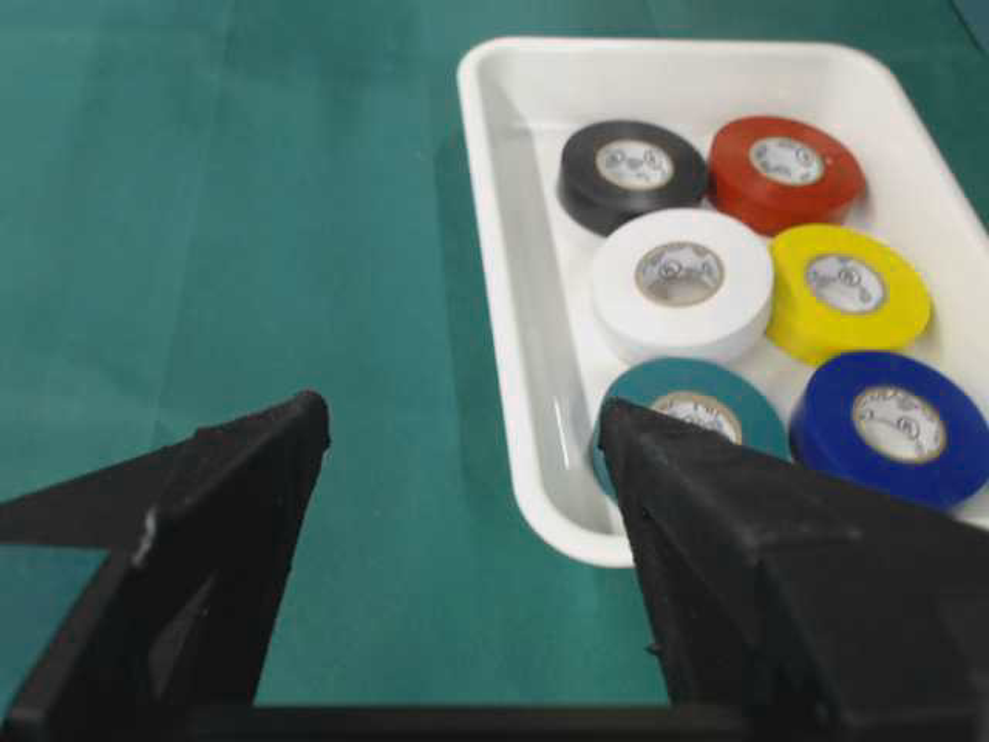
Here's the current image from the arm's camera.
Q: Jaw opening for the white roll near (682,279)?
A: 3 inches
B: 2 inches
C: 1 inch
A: A: 3 inches
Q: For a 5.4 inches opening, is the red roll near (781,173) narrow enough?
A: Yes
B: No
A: A: Yes
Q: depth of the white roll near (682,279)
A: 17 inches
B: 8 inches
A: A: 17 inches
